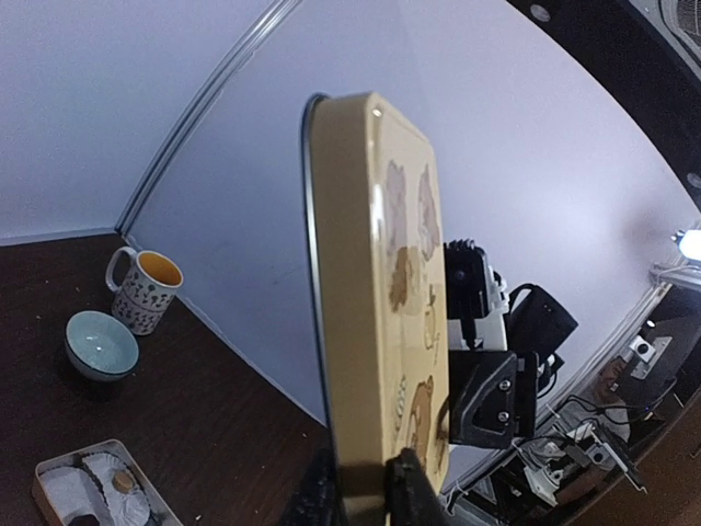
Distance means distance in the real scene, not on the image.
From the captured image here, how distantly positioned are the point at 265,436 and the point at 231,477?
12.7cm

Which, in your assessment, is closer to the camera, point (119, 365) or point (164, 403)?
point (119, 365)

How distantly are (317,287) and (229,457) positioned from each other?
52.6 cm

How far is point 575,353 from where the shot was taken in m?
0.692

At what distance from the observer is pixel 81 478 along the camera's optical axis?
269 millimetres

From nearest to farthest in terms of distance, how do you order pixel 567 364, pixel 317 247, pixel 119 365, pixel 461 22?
pixel 317 247 → pixel 119 365 → pixel 461 22 → pixel 567 364

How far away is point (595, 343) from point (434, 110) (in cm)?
60.0

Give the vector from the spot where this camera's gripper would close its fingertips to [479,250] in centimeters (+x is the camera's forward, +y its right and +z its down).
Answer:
(13.9, 7.7, -6.8)

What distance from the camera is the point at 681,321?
580 mm

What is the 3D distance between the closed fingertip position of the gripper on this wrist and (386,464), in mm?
20

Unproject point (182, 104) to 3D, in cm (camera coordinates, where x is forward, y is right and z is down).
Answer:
(66.6, -37.6, -35.8)

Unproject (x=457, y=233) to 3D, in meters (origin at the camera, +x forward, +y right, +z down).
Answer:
(0.696, 0.189, -0.077)

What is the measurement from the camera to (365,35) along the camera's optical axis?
65.7 cm

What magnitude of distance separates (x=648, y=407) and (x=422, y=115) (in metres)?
0.698

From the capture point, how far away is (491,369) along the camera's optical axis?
0.204 metres

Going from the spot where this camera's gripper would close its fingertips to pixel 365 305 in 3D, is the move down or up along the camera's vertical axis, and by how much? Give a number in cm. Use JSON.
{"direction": "up", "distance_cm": 4.7}

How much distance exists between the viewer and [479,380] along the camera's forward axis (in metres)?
0.196

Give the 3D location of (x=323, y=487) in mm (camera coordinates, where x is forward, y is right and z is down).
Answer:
(71, -8, 46)

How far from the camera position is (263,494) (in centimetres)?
46.3

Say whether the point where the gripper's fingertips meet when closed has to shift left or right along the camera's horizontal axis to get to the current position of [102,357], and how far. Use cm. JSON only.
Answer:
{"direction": "left", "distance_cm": 36.7}

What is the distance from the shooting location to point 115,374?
15.06 inches

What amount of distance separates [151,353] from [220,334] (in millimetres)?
248

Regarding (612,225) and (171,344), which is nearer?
(171,344)

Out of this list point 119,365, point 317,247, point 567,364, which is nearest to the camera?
point 317,247

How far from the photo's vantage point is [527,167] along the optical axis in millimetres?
660

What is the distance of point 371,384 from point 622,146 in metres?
0.839

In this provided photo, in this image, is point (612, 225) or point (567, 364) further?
point (567, 364)
